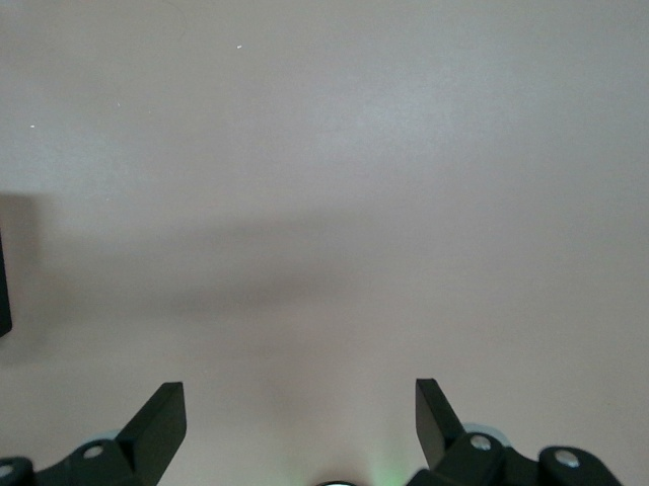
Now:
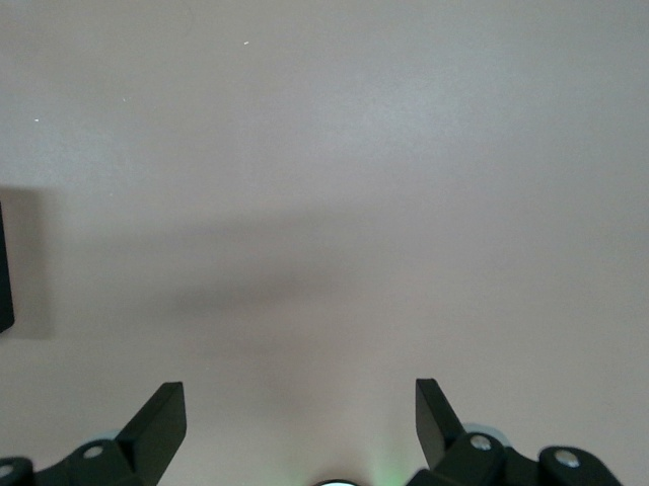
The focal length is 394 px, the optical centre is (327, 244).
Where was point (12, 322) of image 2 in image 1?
[10, 327]
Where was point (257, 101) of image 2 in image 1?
[250, 104]
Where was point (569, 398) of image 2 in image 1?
[568, 397]
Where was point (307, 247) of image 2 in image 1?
[303, 249]
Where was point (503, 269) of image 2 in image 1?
[499, 269]
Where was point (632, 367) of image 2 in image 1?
[630, 365]
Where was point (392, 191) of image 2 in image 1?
[387, 192]
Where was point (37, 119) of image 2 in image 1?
[32, 125]
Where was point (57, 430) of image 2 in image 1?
[56, 435]
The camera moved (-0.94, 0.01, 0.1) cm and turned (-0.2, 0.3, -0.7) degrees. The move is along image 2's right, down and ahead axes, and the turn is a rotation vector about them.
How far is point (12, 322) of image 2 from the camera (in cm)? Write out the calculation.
Same point in image 1: (10, 327)
Lens distortion: small
Without the rotation = (10, 327) rotated by (0.2, -0.3, 0.7) degrees = (6, 322)
Parallax in x = 6 − 12 = -6 px, too small to triangulate
Estimated depth ≈ 64.2 cm
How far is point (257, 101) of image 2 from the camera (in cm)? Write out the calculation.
Same point in image 1: (250, 104)
Lens distortion: small
Without the rotation = (250, 104) rotated by (0.2, -0.3, 0.7) degrees = (249, 101)
Parallax in x = 249 − 257 = -8 px, too small to triangulate
Estimated depth ≈ 56.1 cm
